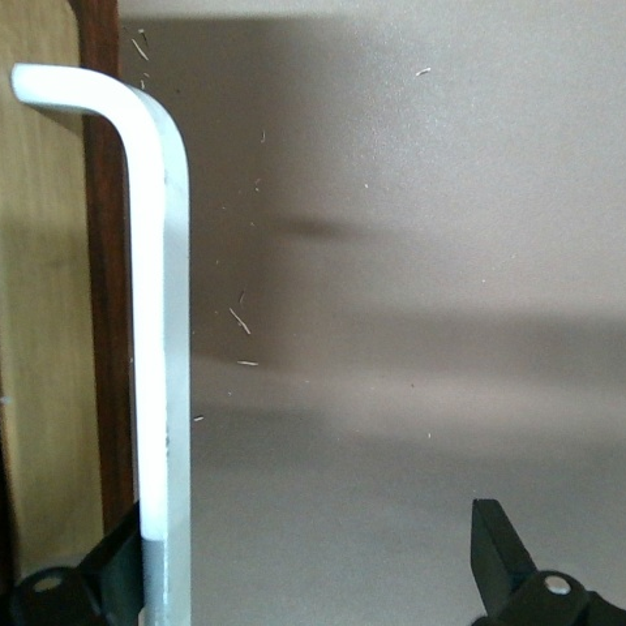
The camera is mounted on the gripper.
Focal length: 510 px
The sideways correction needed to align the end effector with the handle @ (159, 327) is 32 millimeters left.
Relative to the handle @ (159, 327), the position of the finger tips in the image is lower.
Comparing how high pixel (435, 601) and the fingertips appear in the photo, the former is lower.
